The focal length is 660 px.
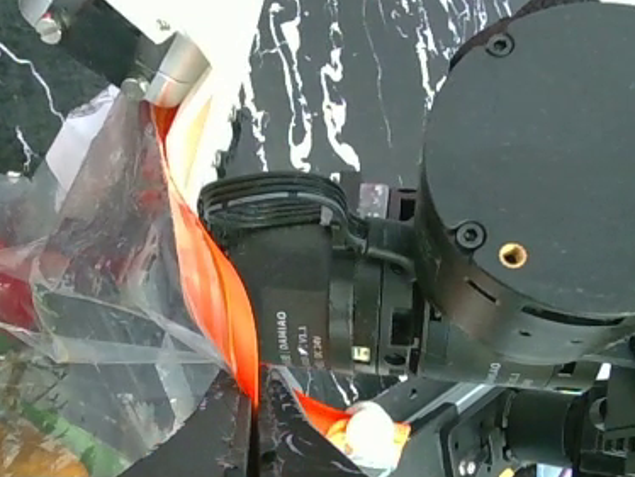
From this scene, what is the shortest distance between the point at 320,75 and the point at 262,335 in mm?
300

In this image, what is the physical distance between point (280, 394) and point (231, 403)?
1.0cm

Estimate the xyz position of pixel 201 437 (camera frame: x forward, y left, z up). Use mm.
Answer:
(95, 17, -29)

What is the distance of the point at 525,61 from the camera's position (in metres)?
0.122

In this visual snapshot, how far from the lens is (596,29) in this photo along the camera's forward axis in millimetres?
122

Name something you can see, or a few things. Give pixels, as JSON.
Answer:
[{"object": "red-orange zip strip", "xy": [206, 260]}]

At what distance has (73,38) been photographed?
0.472 feet

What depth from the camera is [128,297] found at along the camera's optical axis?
0.495ft

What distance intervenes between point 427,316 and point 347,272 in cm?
2.4

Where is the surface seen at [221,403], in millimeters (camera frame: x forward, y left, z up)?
(112, 17, -29)

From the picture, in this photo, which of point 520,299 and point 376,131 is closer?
point 520,299

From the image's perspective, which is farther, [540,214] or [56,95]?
[56,95]

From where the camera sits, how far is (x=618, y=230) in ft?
0.371

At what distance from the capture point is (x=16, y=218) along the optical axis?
287 millimetres

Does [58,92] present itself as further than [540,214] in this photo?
Yes

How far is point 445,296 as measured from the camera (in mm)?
140

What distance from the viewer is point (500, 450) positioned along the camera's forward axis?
0.567m

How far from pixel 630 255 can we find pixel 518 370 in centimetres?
7.8
